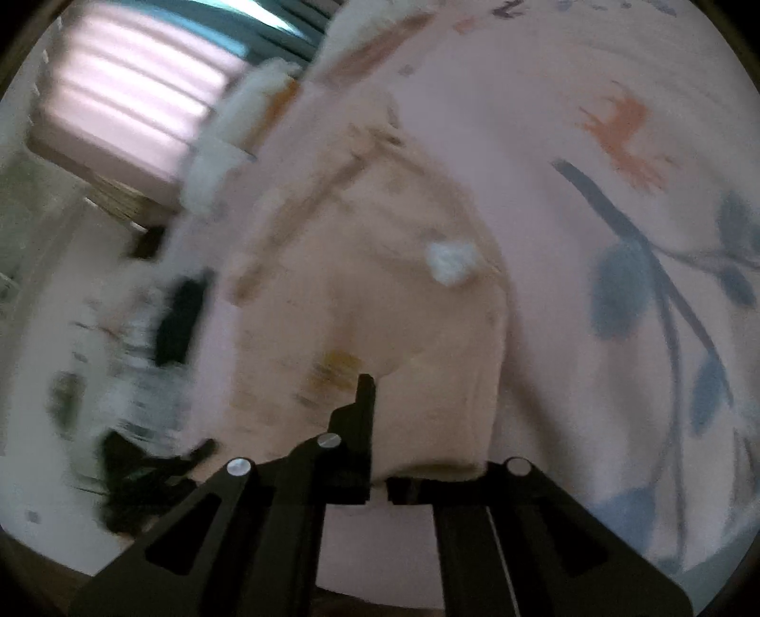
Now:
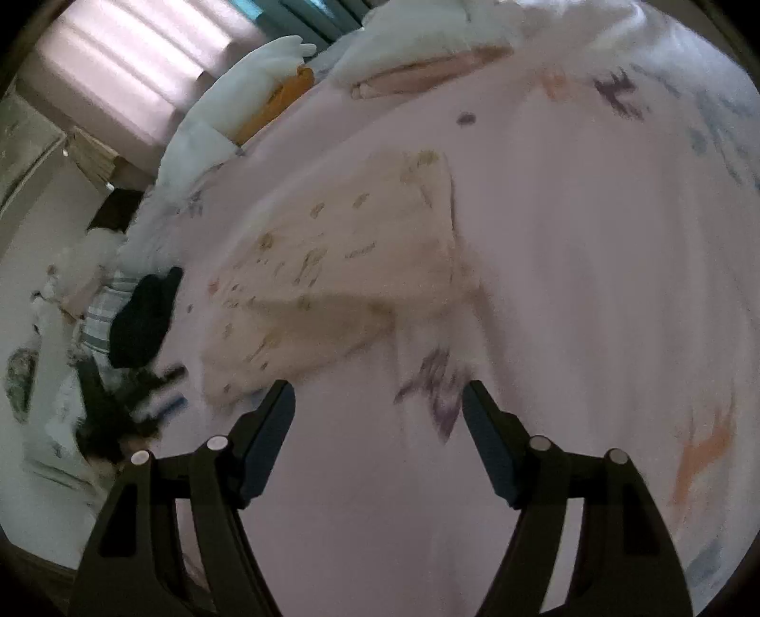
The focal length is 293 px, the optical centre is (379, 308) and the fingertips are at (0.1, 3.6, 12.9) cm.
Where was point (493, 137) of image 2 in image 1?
[425, 77]
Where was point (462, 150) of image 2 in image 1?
[406, 95]
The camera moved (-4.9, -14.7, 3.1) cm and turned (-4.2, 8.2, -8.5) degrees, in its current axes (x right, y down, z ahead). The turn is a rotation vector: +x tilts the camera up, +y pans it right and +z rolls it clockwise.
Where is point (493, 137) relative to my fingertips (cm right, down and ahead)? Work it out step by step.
Same point in image 1: (425, 77)
Lens distortion: too large to triangulate
Depth ≈ 23.6 cm
Right of the camera ≈ 11.2 cm
Down from the camera ≈ -16.9 cm
Offset = (right, down, depth) − fingertips = (11.2, -16.9, 23.6) − (0.1, 3.6, 12.9) = (11.1, -20.5, 10.7) cm
Would closing now pinch that exact spot? no
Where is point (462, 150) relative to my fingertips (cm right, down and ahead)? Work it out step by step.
Same point in image 1: (406, 95)
Lens distortion: too large to triangulate
Depth ≈ 25.1 cm
Right of the camera ≈ 8.2 cm
Down from the camera ≈ -15.6 cm
Offset = (right, down, depth) − fingertips = (8.2, -15.6, 25.1) − (0.1, 3.6, 12.9) = (8.1, -19.2, 12.2) cm
Would closing now pinch that exact spot? no
